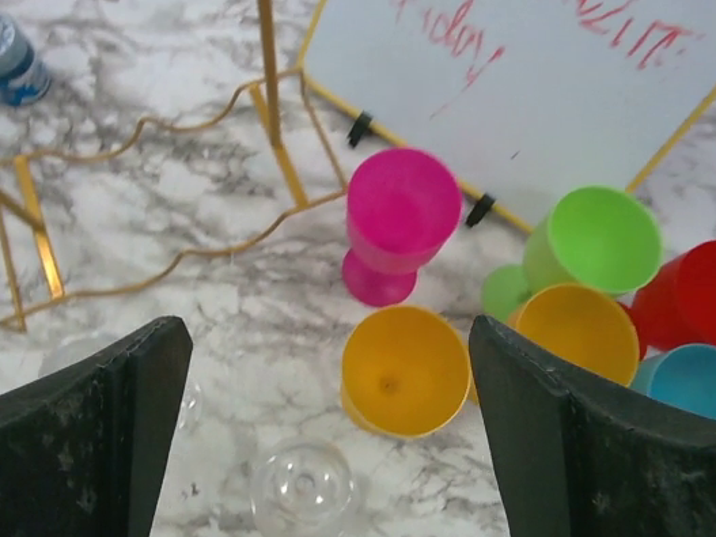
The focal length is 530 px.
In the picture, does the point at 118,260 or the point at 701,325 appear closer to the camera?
the point at 701,325

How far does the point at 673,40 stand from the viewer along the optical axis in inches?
16.64

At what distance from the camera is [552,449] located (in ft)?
0.295

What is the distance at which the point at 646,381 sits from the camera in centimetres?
35.1

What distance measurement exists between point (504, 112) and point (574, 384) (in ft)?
1.476

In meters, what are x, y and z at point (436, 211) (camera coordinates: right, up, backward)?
(0.061, 0.044, -0.414)

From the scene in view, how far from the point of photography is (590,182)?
493 mm

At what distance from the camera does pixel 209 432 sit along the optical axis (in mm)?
475

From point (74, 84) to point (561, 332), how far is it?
1.833 ft

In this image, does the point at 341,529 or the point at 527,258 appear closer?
the point at 527,258

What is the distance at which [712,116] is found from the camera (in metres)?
0.629

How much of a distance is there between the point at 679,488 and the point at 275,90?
0.424 metres

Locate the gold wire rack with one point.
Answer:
[265, 27]

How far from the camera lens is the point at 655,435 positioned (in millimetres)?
66

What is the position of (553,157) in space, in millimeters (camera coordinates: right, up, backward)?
(182, 104, -497)

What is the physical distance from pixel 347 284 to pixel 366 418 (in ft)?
0.687

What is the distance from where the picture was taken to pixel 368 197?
1.355 feet

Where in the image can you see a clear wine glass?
[302, 490]

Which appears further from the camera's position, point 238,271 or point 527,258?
point 238,271
